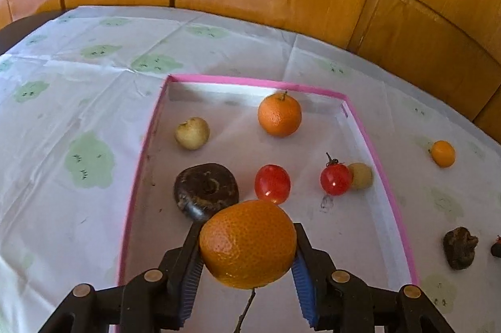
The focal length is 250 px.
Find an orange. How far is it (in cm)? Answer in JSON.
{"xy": [248, 241], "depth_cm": 8.8}
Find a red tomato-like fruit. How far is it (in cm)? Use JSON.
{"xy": [273, 184], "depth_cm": 16.6}
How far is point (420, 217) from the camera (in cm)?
20.4
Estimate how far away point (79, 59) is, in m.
0.269
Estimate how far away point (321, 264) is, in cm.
8.3
